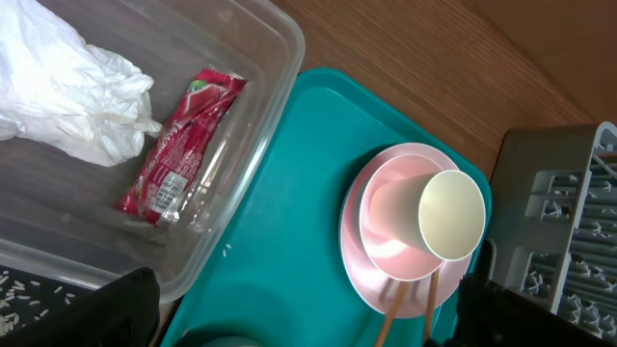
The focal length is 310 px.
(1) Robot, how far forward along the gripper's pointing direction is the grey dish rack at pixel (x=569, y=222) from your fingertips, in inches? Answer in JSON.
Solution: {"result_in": 7.9}
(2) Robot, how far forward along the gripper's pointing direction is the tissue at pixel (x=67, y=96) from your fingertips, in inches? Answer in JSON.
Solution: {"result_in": 5.1}
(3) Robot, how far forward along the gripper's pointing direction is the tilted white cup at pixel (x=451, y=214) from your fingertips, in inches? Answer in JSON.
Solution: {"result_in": 5.9}
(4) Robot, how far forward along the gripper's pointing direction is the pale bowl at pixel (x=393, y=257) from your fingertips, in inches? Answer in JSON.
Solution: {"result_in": 7.4}
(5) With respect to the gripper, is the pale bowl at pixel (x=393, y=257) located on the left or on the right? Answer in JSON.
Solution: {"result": "right"}
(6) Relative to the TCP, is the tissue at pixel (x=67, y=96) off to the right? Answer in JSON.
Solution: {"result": false}
